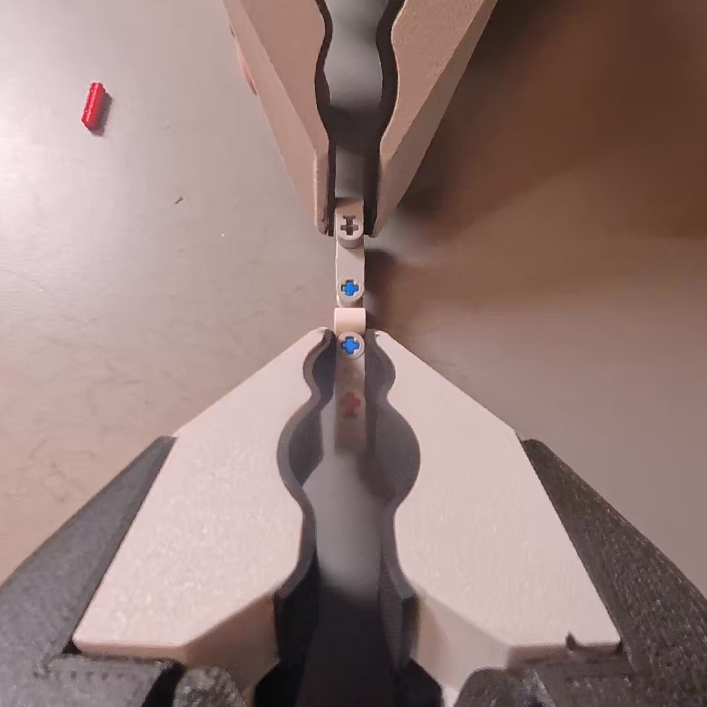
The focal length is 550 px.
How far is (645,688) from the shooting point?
0.058 m

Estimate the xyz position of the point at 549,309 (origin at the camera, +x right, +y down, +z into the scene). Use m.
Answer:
(0.058, -0.012, 0.166)

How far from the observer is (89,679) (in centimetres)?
5.8

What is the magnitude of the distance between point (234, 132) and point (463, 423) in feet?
0.436

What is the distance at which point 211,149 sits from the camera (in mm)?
182

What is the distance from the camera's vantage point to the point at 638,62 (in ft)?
0.647

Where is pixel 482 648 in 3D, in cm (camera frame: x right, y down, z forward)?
(1.5, 3.5, 6.3)

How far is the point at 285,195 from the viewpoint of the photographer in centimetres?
17.7

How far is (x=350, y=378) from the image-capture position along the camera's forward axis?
15.1 centimetres

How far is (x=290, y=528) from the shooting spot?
77 millimetres

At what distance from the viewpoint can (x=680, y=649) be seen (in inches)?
2.44

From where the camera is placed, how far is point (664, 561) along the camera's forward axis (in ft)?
0.240

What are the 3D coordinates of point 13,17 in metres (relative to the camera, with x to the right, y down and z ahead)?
(-0.117, -0.115, 0.198)
